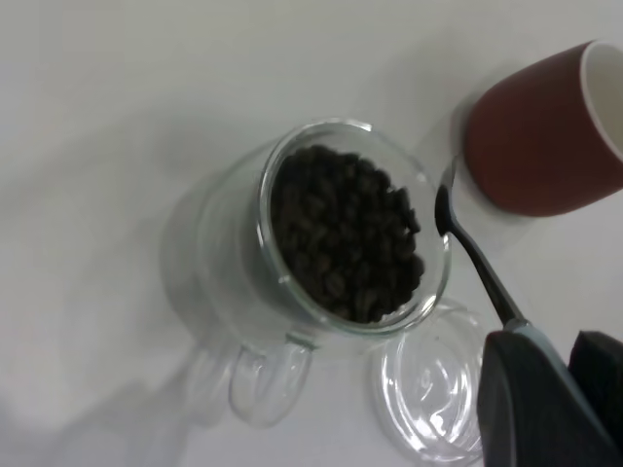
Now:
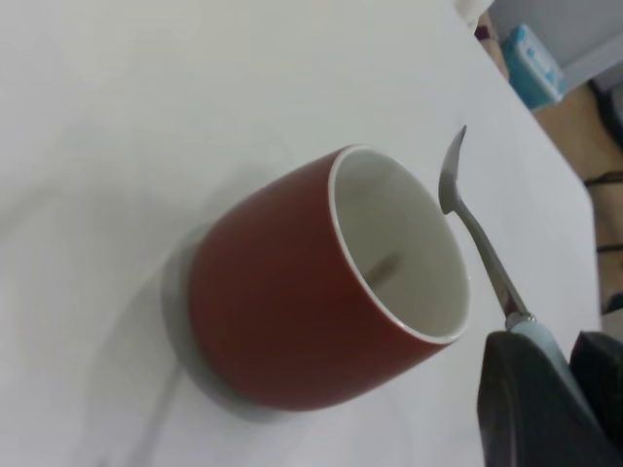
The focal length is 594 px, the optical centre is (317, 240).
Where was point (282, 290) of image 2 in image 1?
[540, 123]
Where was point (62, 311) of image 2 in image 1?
[401, 125]
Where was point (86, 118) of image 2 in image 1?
[421, 15]
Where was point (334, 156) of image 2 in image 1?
[590, 43]
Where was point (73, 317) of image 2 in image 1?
[405, 130]
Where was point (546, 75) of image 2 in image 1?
out of view
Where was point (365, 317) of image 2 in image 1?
[592, 141]
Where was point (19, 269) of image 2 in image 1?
[383, 97]
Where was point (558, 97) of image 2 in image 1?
out of view
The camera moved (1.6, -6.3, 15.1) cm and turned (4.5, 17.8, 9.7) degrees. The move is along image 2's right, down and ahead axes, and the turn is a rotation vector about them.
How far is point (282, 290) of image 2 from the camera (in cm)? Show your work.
In image 1: (540, 123)
Lens distortion: small
With the camera's turn undone = (540, 123) rotated by (-4.5, -17.8, -9.7) degrees = (328, 158)
Parallax in y = 158 - 290 = -132 px
Pixels from centre = 158 - 240 = -82 px
Depth = (focal length * move down - pixels from centre * move ahead) / parallax = (594 * (-6.3) - (-82) * 15.1) / (-132) = (-3742.2 - (-1238.2)) / (-132) = -2504 / (-132) = 19.0 cm
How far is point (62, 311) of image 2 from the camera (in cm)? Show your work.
In image 1: (401, 125)
Lens distortion: small
With the camera's turn undone = (401, 125) rotated by (-4.5, -17.8, -9.7) degrees = (199, 175)
Parallax in x = 199 - 62 = 137 px
Pixels from centre = 199 - 317 = -118 px
Depth = (focal length * move right - pixels from centre * move ahead) / parallax = (594 * 1.6 - (-118) * 15.1) / 137 = (950.4 - (-1781.8)) / 137 = 2732.2 / 137 = 19.9 cm
